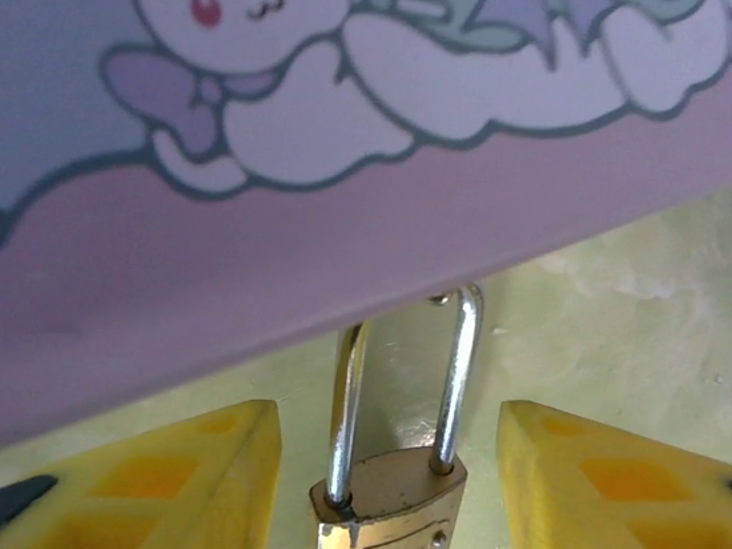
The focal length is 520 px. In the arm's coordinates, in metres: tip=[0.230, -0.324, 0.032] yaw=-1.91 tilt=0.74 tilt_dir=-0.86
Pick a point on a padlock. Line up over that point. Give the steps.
Padlock: at (385, 503)
Where the gripper would land: (351, 377)
Gap right in the picture ≈ 0.000 m
Gap up in the picture ≈ -0.018 m
Picture right, in the arm's axes = (cos(yaw), sin(yaw)) = (cos(-1.91), sin(-1.91)) = (-0.333, -0.943)
Picture up, in the arm's axes = (-sin(yaw), cos(yaw)) = (0.943, -0.333)
Move = gap right × picture right + gap up × picture up = 0.000 × (-0.333, -0.943) + (-0.018) × (0.943, -0.333) = (-0.017, 0.006) m
Target = tip + move = (0.230, -0.324) + (-0.017, 0.006) = (0.213, -0.318) m
Length of the move = √((-0.017)² + 0.006²) = 0.018 m
Lined up to begin with (within 0.02 m)? 0.018 < 0.02, so yes
